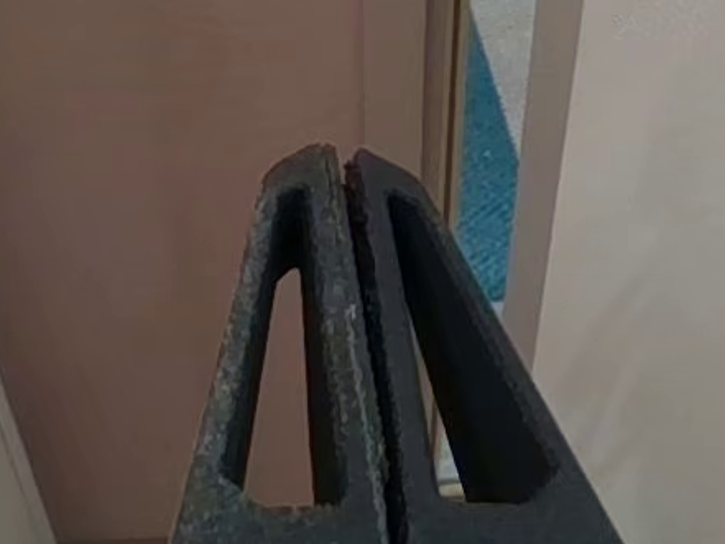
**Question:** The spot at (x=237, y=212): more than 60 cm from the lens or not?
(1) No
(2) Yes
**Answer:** 2

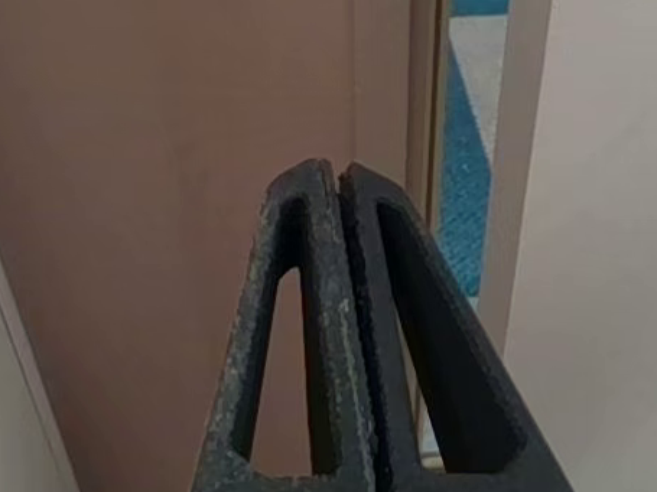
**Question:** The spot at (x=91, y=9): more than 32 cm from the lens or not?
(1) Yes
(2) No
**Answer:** 1

